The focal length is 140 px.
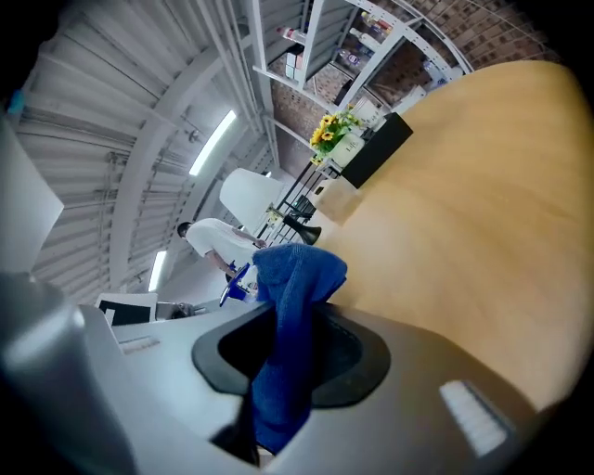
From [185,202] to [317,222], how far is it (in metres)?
3.62

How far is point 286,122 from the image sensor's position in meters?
2.80

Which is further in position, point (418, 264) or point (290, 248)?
point (418, 264)

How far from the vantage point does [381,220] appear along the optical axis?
243 mm

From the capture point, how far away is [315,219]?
0.66m

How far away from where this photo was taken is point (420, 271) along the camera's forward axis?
12.7 centimetres

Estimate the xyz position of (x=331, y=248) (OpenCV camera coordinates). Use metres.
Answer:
(0.097, 0.041, 0.358)

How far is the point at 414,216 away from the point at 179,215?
4.13 metres

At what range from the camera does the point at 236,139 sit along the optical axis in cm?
283.4

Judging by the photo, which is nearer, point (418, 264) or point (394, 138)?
point (418, 264)

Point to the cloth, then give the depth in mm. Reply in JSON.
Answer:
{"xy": [298, 277], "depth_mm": 94}

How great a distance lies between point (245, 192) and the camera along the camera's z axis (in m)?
0.40

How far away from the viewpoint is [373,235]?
9.54 inches

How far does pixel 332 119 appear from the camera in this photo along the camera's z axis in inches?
14.45

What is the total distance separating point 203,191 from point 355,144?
12.692 feet

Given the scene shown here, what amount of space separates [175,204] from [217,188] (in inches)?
50.08

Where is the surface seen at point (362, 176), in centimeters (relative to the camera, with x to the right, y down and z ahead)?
(21.1, -17.4, 39.6)
